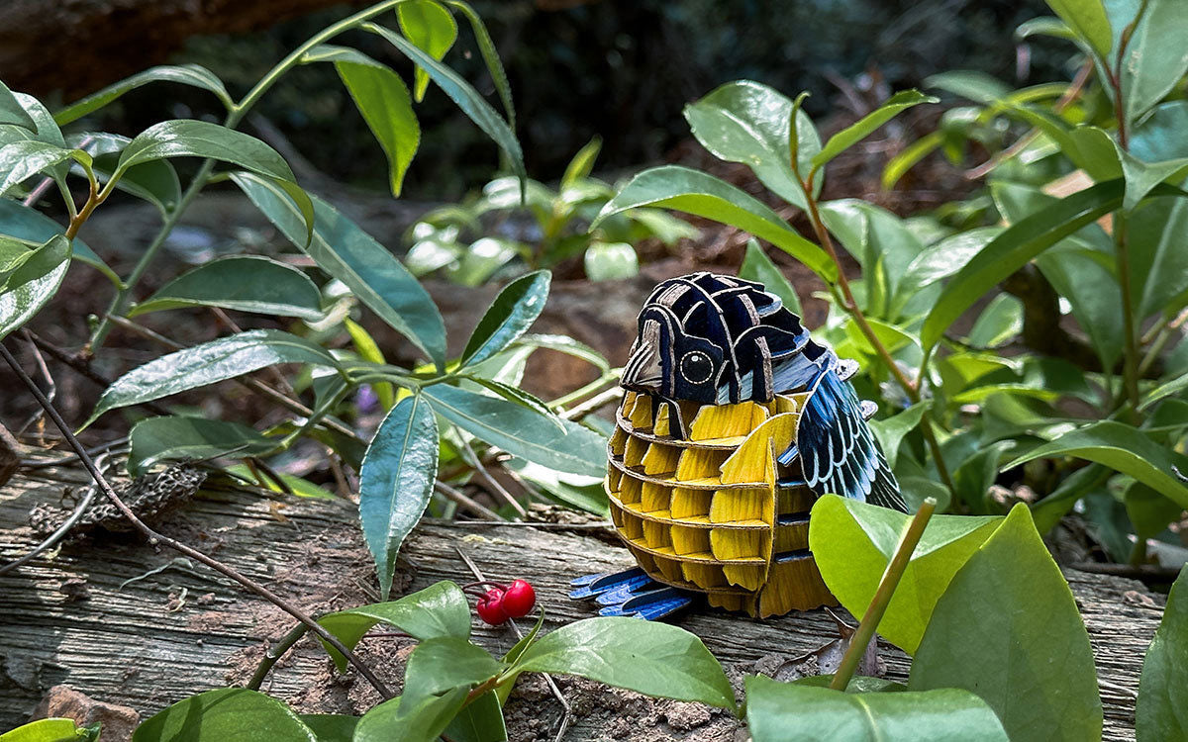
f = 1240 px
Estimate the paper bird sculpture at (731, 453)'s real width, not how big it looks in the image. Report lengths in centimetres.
Looks like 8.1 centimetres.
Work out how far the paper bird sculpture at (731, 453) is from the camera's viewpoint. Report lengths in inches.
It's roughly 13.6 inches from the lens.
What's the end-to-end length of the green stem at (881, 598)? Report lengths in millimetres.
Roughly 47 millimetres at its longest.
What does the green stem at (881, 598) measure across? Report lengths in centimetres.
Somewhere near 0.4 centimetres.
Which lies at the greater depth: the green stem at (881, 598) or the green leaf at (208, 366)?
The green leaf is more distant.
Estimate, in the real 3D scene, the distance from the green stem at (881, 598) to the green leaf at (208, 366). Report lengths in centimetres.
Straight line: 20.7 centimetres.
